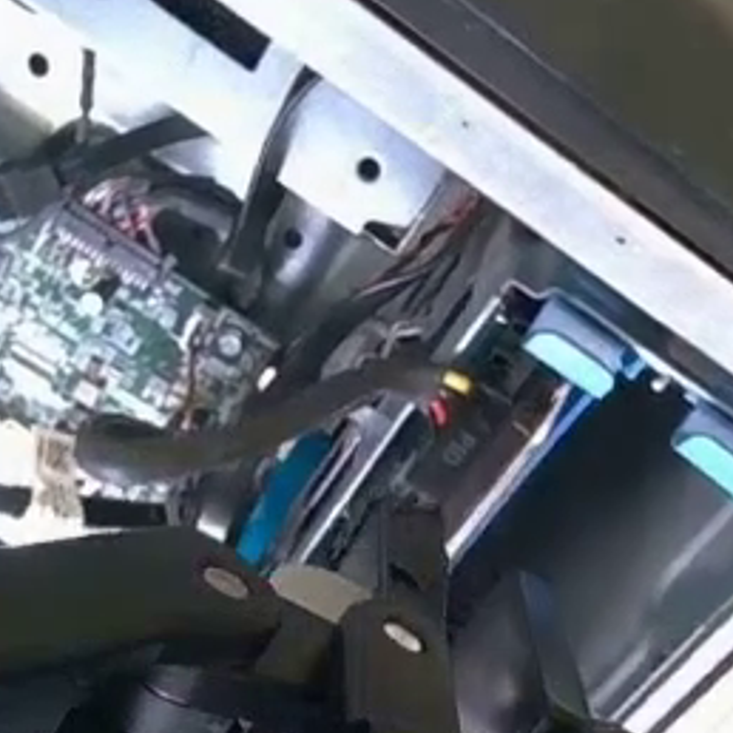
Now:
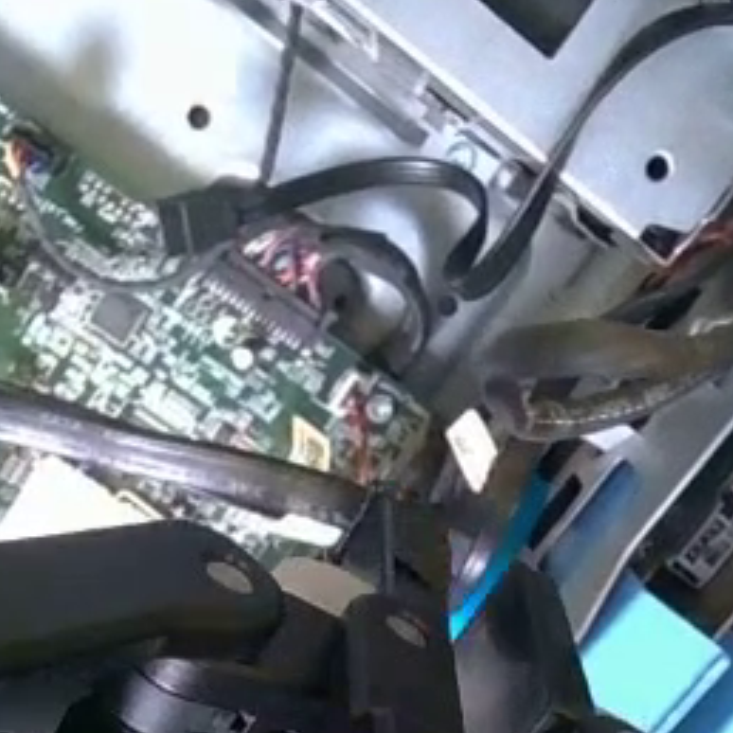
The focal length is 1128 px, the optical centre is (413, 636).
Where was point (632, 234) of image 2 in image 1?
[354, 230]
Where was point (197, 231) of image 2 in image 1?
[23, 202]
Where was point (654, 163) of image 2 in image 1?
[365, 164]
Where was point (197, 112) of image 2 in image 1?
[36, 59]
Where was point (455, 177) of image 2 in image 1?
hidden
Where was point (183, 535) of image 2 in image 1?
on the gripper
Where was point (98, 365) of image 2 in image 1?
out of view
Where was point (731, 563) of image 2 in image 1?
hidden
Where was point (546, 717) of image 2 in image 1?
on the gripper
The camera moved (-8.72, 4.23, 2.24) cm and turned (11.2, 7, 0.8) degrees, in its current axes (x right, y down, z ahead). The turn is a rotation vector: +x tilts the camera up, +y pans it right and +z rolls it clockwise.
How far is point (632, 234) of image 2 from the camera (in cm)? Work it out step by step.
In image 1: (354, 230)
Lens distortion: small
Without the rotation = (354, 230) rotated by (-11.2, -7, -0.8) degrees = (216, 464)
Parallax in x = 216 − 632 = -416 px
Pixels from centre = 216 − 413 = -197 px
Depth = (focal length × move right − pixels from centre × move ahead) ÷ parallax = (1128 × (-8.72) − (-197) × 2.24) ÷ (-416) = (-9836.16 − (-441.28)) ÷ (-416) = -9394.88 ÷ (-416) = 22.6 cm
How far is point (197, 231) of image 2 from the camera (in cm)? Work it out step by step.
In image 1: (23, 202)
Lens distortion: small
Without the rotation = (23, 202) rotated by (-11.2, -7, -0.8) degrees = (-117, 432)
Parallax in x = -117 − 197 = -314 px
Pixels from centre = -117 − 413 = -530 px
Depth = (focal length × move right − pixels from centre × move ahead) ÷ parallax = (1128 × (-8.72) − (-530) × 2.24) ÷ (-314) = (-9836.16 − (-1187.2)) ÷ (-314) = -8648.96 ÷ (-314) = 27.5 cm
